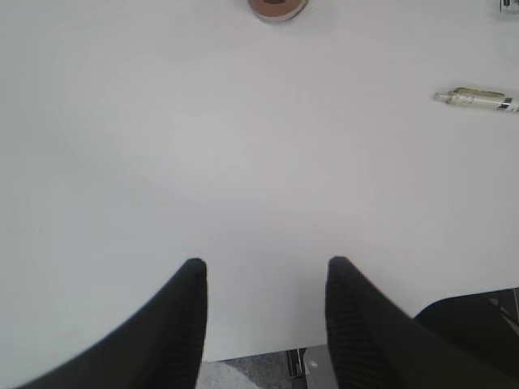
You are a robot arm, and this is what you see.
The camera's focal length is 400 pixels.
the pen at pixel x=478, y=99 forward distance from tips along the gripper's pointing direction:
245 millimeters
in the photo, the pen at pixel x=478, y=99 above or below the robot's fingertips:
Above
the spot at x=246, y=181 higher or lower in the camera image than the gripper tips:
Higher
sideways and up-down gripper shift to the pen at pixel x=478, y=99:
Right by 182 millimeters and up by 15 millimeters
